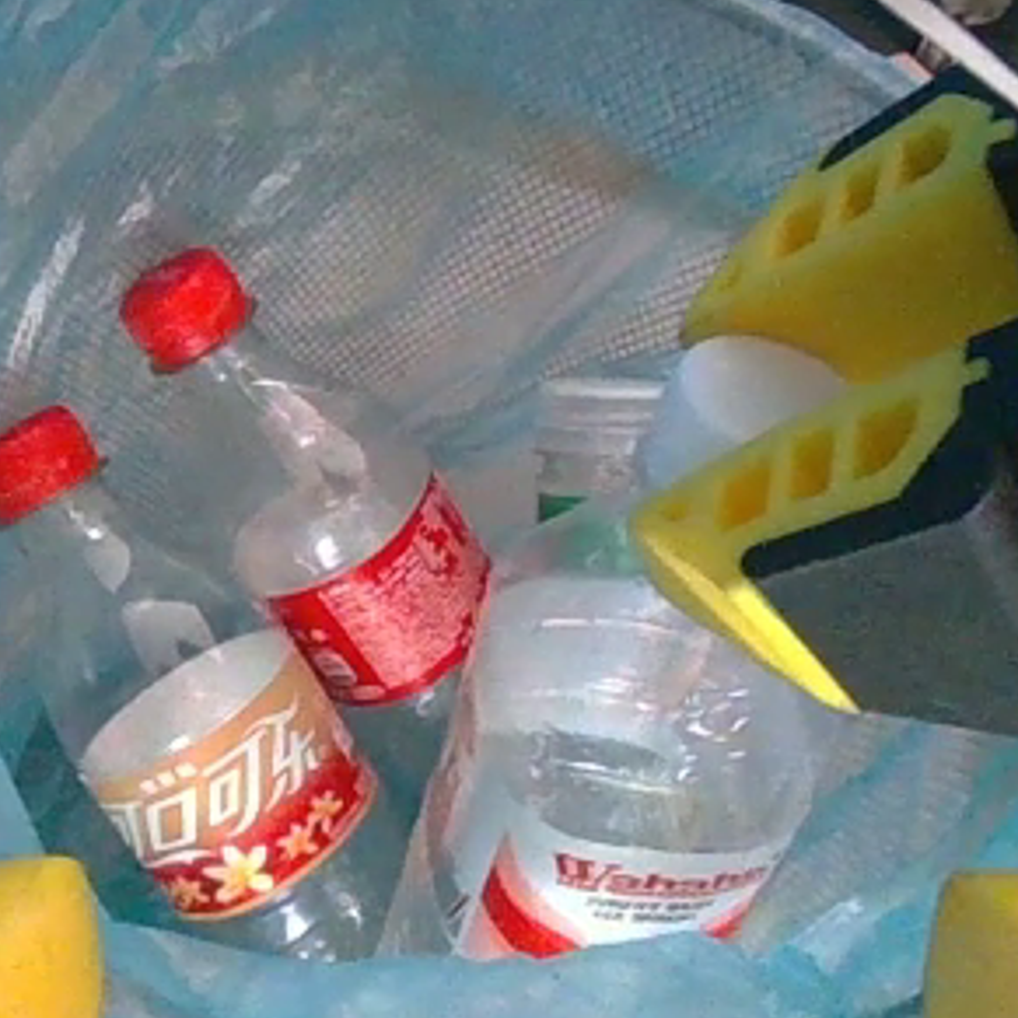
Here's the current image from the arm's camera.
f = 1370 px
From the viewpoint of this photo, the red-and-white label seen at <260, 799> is 327mm away.
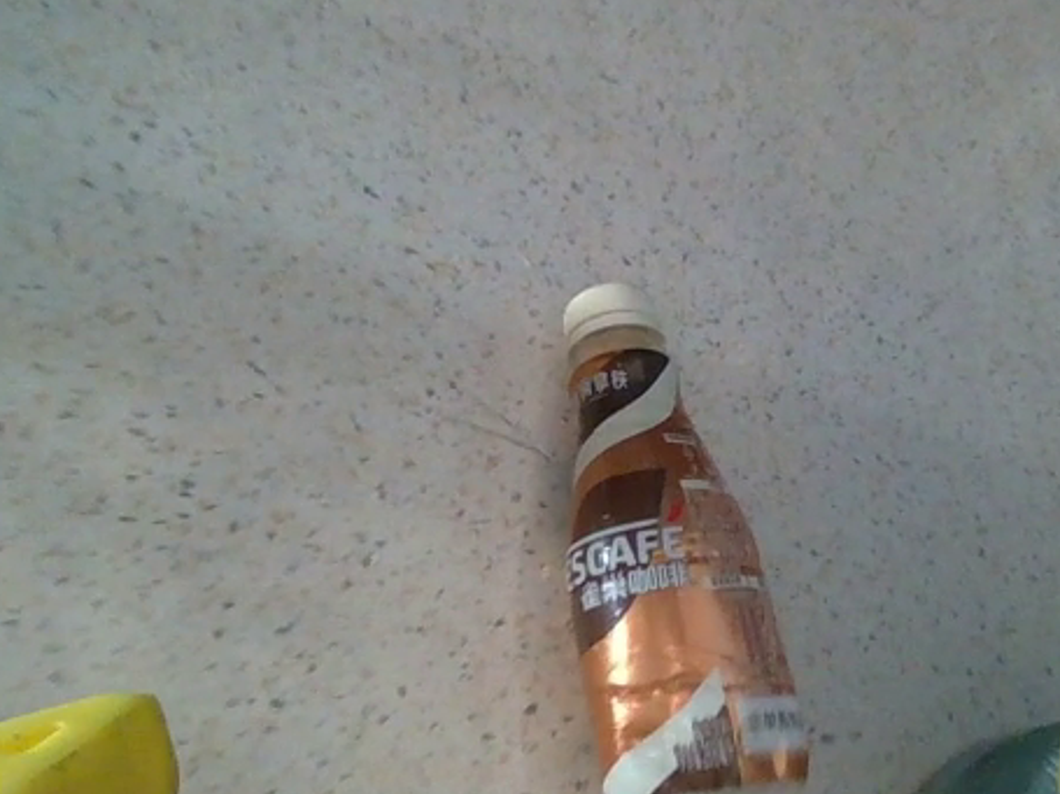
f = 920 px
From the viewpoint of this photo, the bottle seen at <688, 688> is 237mm away.
